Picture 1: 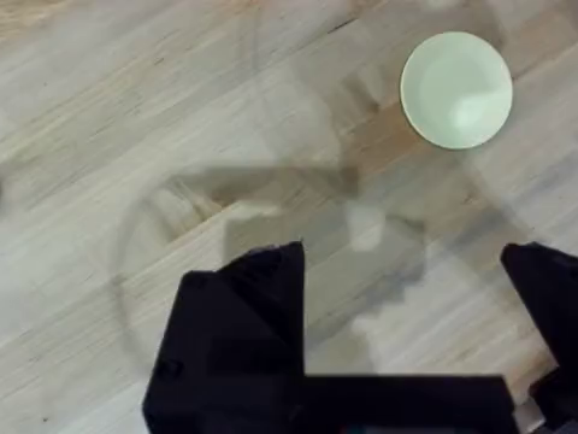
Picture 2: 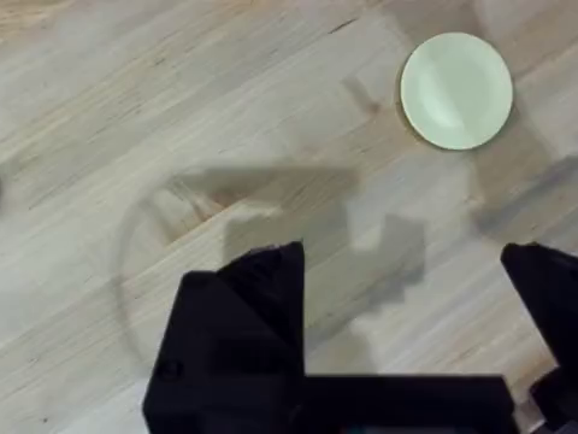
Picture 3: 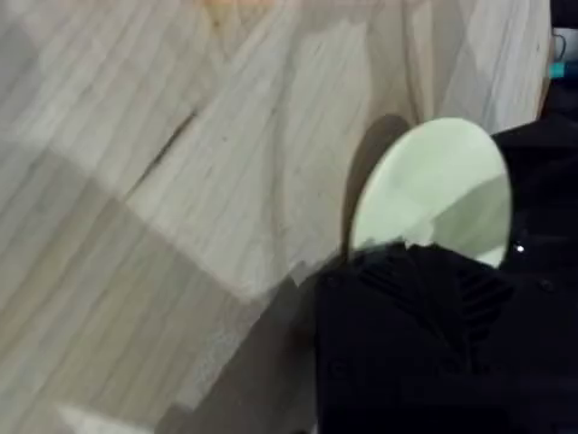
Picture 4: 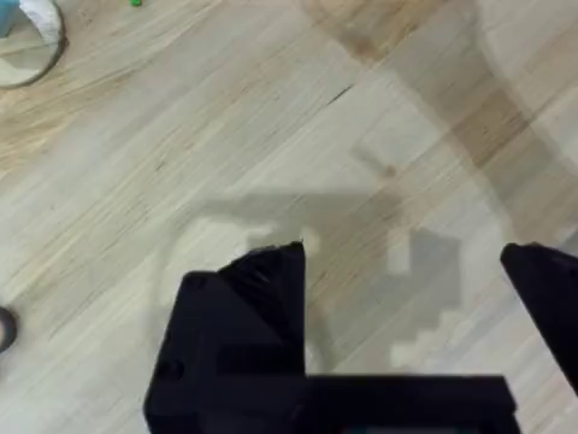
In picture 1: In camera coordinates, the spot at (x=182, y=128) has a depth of 0.412 m.
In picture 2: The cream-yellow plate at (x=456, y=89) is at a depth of 0.429 m.
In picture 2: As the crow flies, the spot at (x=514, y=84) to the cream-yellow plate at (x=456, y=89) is 0.065 m.
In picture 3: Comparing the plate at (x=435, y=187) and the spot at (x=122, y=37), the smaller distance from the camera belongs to the spot at (x=122, y=37).
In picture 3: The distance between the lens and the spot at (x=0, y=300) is 0.083 m.
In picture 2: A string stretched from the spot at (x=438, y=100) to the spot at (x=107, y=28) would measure 0.318 m.
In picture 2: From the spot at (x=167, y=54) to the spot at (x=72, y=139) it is 0.116 m.
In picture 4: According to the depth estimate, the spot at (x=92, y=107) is 0.405 m from the camera.
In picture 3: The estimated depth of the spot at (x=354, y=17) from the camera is 0.186 m.
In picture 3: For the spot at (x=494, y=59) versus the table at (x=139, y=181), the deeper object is the spot at (x=494, y=59).
